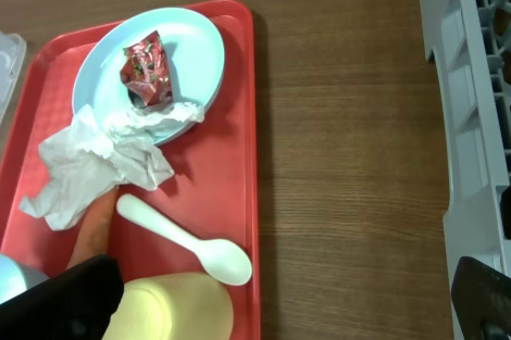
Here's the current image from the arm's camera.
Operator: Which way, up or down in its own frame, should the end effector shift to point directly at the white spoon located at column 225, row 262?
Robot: Down
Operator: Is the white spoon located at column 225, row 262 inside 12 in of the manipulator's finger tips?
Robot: Yes
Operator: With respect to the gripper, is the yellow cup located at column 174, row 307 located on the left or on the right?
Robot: Left
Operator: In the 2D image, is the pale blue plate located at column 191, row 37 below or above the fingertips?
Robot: Above
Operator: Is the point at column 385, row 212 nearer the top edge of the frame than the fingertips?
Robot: Yes
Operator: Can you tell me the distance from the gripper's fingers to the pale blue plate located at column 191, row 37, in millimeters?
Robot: Approx. 365 mm
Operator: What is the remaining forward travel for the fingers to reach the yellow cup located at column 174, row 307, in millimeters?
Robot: Approx. 86 mm
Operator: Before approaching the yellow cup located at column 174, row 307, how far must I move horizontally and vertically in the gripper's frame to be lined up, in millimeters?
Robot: Left: 69 mm, down: 115 mm
